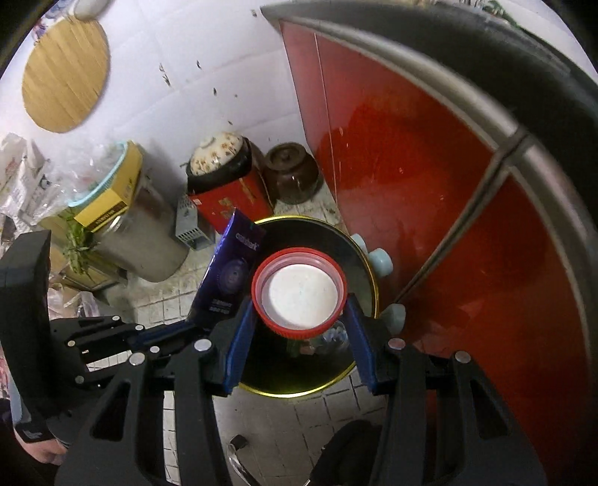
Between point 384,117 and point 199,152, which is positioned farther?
point 199,152

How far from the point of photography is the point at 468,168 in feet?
0.42

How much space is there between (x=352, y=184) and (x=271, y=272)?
410mm

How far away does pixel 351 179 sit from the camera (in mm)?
470

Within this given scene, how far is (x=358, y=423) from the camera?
528 mm

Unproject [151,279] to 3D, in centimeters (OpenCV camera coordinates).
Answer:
(-68.2, 15.3, 88.6)

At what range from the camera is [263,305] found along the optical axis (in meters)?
0.11

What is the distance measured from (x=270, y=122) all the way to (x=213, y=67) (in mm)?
335

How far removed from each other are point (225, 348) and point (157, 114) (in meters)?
0.93

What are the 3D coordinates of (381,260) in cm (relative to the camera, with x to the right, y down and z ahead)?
(11.5, 2.0, 31.5)

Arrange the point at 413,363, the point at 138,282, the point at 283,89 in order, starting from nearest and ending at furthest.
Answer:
the point at 413,363 → the point at 283,89 → the point at 138,282

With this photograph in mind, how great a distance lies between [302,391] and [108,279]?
3.889ft

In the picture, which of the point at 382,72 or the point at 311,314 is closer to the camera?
the point at 311,314

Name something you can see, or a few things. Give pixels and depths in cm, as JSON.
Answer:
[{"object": "red lid", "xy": [299, 290], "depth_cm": 11.8}]

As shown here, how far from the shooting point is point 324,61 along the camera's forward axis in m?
0.31

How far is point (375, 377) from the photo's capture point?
2.58 inches

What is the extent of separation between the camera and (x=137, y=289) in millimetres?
920

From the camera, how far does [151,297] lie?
886 millimetres
